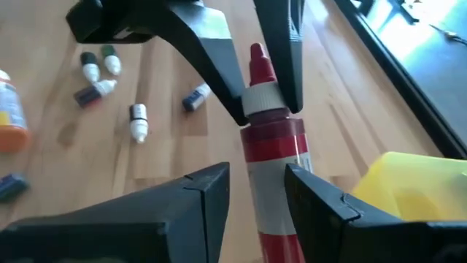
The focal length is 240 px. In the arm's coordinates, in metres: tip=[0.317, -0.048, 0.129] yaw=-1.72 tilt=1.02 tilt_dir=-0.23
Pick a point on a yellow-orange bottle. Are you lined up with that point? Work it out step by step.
Yellow-orange bottle: at (13, 128)
Where the gripper would land if it went straight down: (258, 178)
Offset right in the picture ≈ -0.212 m
Offset up in the picture ≈ 0.086 m
Picture right, in the arm's axes = (cos(yaw), sin(yaw)) = (cos(-1.72), sin(-1.72)) = (-0.149, -0.989)
Picture up, in the arm's axes = (-sin(yaw), cos(yaw)) = (0.989, -0.149)
Move = offset right × picture right + offset up × picture up = -0.212 × (-0.149, -0.989) + 0.086 × (0.989, -0.149) = (0.117, 0.197) m
New position = tip + move = (0.317, -0.048) + (0.117, 0.197) = (0.434, 0.149) m
Distance to move = √(0.117² + 0.197²) = 0.229 m
Lined up (within 0.02 m)? 0.229 ≥ 0.02, so no
